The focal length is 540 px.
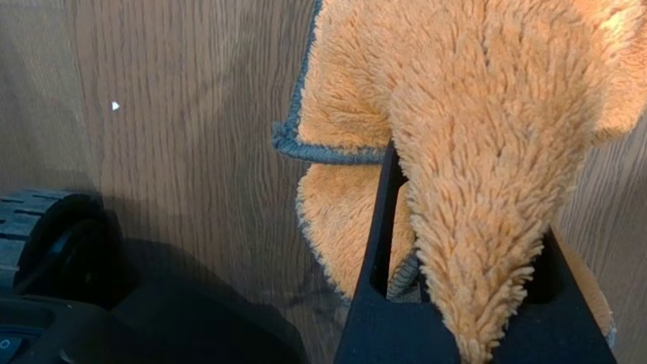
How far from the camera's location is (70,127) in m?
0.529

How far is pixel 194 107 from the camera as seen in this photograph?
1.610ft

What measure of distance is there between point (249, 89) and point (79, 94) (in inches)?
6.32

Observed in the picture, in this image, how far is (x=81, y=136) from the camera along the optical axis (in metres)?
0.531

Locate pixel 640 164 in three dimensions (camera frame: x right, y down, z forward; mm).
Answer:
(279, -15, 424)

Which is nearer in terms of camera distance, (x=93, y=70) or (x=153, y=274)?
(x=93, y=70)

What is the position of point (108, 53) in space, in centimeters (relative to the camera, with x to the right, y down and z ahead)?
(-18.5, -11.3, 48.4)

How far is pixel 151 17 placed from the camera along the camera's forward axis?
457 millimetres

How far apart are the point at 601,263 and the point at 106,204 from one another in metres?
0.493

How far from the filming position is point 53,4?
18.61 inches

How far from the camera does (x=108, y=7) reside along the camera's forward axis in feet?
1.517

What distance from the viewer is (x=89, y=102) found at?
0.512 meters

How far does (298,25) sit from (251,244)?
232 millimetres

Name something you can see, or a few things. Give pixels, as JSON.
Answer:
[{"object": "orange cloth", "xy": [502, 46]}]

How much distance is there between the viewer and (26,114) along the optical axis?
531 mm

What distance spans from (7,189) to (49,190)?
0.043m

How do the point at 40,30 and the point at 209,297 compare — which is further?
the point at 209,297
